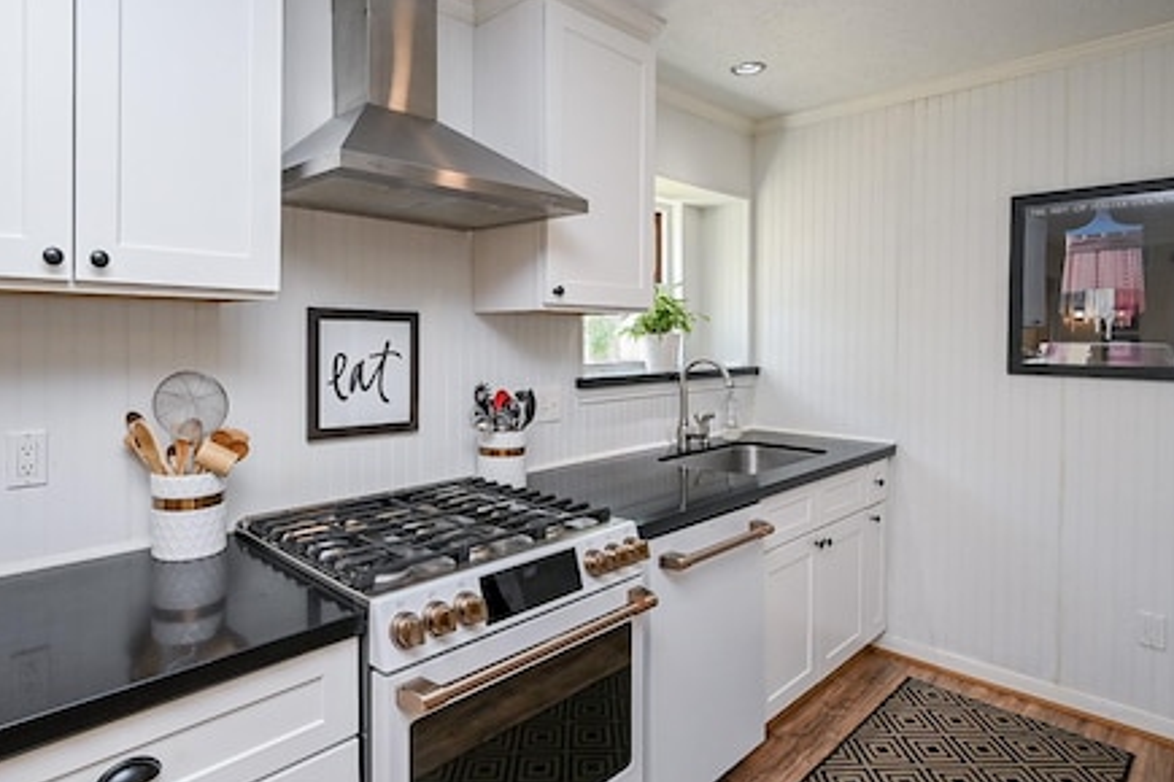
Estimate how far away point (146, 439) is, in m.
1.53
